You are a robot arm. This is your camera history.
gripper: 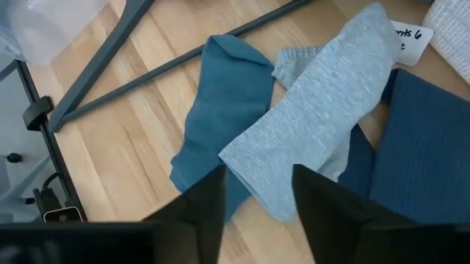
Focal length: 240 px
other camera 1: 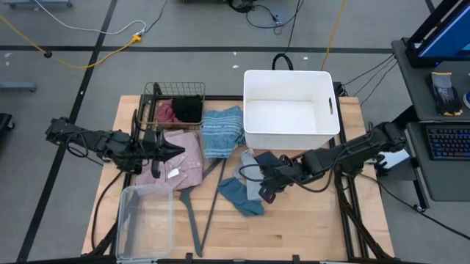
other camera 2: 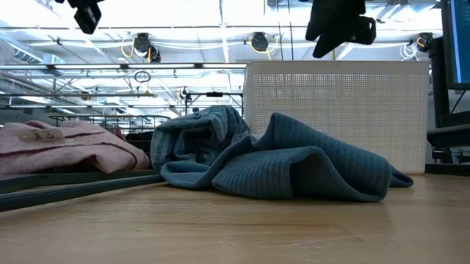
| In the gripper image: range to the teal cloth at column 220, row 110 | 10 inches |
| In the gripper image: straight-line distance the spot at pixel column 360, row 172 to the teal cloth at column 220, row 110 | 6 inches |
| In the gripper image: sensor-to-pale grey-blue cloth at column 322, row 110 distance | 8 inches |
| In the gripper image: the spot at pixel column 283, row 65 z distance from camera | 10 inches |
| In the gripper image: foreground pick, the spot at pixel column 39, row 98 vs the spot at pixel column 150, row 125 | the spot at pixel column 150, row 125 |
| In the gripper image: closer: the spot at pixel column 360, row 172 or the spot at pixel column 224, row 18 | the spot at pixel column 360, row 172 |
